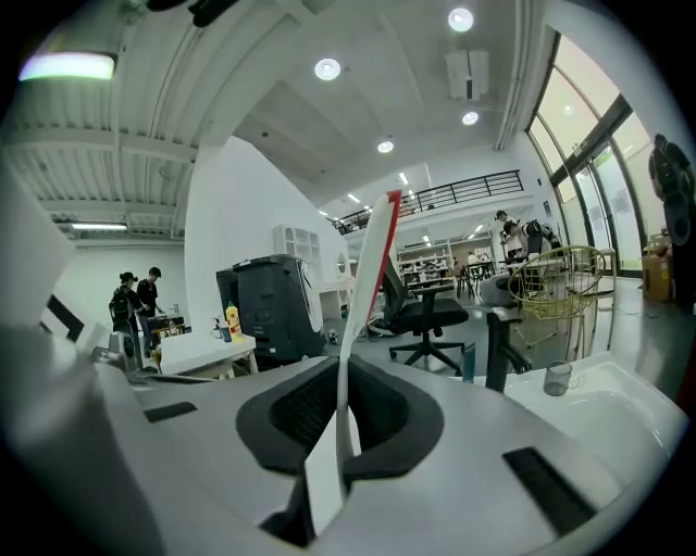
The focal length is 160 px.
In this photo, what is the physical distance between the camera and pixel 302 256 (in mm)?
3082

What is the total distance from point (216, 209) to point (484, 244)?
6.934m

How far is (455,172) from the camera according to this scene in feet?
14.872

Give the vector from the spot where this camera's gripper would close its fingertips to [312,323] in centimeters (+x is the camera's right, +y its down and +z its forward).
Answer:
(-30.7, 41.7, 146.3)

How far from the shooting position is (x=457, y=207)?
4462mm

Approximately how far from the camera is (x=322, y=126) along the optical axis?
14.293ft

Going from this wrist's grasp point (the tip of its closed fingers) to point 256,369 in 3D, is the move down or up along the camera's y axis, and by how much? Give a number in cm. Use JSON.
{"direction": "down", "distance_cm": 46.8}

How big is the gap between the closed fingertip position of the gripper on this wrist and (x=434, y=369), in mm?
1305

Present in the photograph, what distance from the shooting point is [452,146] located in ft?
13.498

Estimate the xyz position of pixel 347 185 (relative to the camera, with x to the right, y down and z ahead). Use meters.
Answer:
(0.125, -3.723, 6.240)

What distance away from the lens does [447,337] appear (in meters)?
1.485

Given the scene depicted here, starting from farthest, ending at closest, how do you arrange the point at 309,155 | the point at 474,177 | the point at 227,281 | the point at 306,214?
1. the point at 309,155
2. the point at 474,177
3. the point at 306,214
4. the point at 227,281

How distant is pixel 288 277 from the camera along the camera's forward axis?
1374 mm

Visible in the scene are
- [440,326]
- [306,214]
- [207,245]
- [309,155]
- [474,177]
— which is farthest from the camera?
[309,155]

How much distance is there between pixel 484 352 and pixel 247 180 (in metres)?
3.792

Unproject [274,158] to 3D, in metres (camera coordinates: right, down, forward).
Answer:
(-2.690, -4.547, 5.259)

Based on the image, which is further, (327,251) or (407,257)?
(407,257)

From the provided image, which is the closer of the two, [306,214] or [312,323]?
[312,323]

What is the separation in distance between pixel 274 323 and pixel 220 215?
116.9 cm

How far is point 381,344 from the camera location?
64.91 inches

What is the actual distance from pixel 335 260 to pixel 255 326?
10.342ft

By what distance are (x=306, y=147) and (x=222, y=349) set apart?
22.471 ft

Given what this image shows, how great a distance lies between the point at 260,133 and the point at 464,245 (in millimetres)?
7927

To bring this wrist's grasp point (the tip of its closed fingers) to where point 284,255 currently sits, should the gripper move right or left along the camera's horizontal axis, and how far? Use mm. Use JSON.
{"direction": "left", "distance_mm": 518}

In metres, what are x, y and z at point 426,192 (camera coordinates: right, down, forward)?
(3.083, -3.108, 5.389)

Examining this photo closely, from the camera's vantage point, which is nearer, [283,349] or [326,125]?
[283,349]

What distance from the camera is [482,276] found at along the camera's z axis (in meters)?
3.075
